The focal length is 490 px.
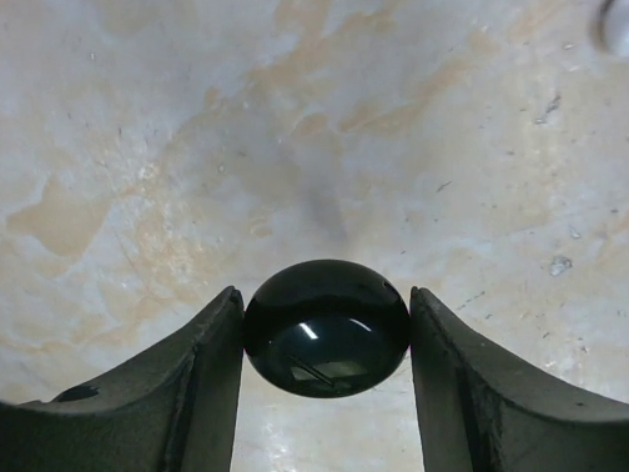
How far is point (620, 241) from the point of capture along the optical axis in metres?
0.192

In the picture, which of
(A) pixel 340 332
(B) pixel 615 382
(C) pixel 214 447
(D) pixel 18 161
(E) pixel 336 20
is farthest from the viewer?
(B) pixel 615 382

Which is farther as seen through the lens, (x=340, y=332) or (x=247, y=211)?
(x=247, y=211)

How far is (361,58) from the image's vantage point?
0.167 meters

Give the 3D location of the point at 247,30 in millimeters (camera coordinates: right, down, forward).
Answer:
(-22, -69, 164)

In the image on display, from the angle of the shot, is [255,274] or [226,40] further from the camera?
[255,274]

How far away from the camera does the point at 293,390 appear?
139 millimetres

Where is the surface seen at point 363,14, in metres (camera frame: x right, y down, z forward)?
(0.016, -0.073, 0.161)

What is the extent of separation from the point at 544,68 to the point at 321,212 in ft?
0.310

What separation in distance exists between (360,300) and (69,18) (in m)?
0.134

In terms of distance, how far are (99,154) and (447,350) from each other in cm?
14.6

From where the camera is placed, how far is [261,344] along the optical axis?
13.3 cm

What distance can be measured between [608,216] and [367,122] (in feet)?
0.337

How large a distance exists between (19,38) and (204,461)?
15.4 centimetres

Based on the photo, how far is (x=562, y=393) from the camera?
0.071 metres

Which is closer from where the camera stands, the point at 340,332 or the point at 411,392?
the point at 340,332

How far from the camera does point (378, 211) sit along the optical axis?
189mm

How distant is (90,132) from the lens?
17.9 cm

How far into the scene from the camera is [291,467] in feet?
0.799

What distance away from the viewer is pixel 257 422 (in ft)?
0.761

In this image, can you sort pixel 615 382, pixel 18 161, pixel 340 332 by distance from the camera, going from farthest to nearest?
pixel 615 382, pixel 18 161, pixel 340 332

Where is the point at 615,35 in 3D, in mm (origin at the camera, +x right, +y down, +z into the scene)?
(98, -65, 155)

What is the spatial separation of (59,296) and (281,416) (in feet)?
0.368
